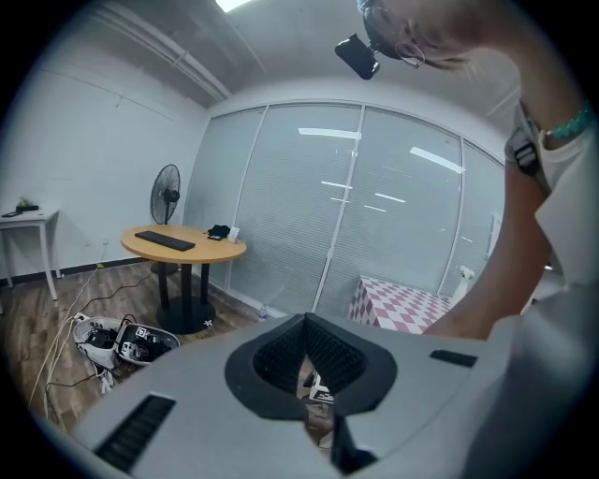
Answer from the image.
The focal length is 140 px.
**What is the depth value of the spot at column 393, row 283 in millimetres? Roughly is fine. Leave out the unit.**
1073

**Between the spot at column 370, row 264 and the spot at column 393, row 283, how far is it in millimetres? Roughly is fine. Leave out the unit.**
275

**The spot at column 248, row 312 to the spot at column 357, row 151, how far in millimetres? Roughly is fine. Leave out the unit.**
1923

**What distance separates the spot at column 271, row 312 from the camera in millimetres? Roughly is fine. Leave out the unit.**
1416

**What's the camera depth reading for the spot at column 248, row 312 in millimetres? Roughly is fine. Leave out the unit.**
1382

